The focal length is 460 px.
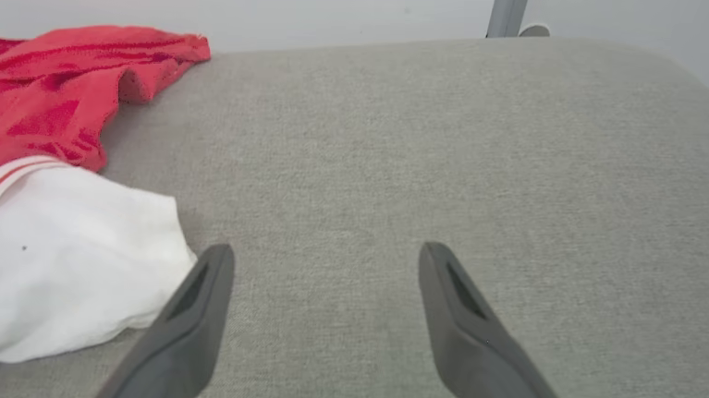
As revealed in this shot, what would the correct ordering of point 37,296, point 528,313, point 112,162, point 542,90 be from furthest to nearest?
1. point 542,90
2. point 112,162
3. point 528,313
4. point 37,296

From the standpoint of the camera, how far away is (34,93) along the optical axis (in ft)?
0.89

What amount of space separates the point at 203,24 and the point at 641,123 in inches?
17.13

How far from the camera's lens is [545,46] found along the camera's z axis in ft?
1.31

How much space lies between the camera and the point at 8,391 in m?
0.19

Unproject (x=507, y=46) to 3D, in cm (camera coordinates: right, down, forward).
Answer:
(13.0, -13.1, 39.8)

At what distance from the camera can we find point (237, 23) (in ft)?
1.66

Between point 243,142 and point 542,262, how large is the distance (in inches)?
7.39

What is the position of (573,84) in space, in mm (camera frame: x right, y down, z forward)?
(167, -88, 359)

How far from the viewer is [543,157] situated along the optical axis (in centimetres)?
29.9

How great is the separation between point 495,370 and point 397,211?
18.3cm

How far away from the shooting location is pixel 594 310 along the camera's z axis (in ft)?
0.76

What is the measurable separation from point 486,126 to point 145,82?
24.0cm

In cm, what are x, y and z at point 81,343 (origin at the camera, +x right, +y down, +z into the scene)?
(-12.2, 6.5, 19.6)

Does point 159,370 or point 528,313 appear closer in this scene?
point 159,370

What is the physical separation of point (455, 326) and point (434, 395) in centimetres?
13.2

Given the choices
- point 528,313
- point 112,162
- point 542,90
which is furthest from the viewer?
point 542,90

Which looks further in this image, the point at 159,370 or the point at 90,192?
the point at 90,192

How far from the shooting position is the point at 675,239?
0.27m

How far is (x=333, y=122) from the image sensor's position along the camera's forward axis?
0.31 m

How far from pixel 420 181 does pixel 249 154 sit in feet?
0.35

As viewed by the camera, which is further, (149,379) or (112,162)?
(112,162)

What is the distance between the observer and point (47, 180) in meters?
0.20
